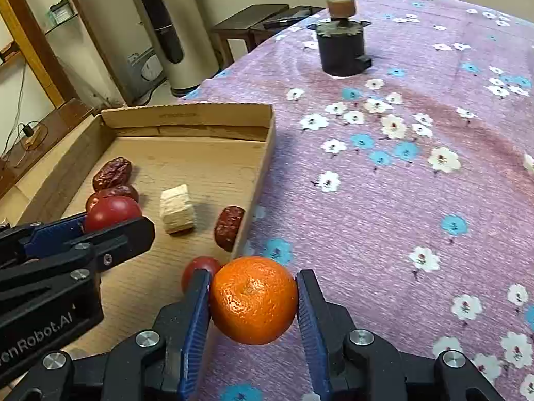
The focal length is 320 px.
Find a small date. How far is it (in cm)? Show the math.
Pixel: (230, 219)
Endpoints: (220, 247), (234, 206)
Apparent size = √((234 − 220)² + (247 − 206)²) = 43 px
Physical size ≈ 3.0 cm
Depth = focal length × physical size / apparent size = 320 × 3.0 / 43 = 22.3 cm
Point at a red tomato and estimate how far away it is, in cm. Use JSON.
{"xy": [115, 210], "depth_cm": 15.4}
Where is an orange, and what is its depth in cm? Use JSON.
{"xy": [253, 296], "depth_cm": 10.5}
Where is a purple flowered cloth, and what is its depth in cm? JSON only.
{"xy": [445, 200], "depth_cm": 20.8}
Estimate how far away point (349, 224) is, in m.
0.219
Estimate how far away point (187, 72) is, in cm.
189.6
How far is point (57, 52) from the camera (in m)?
1.531
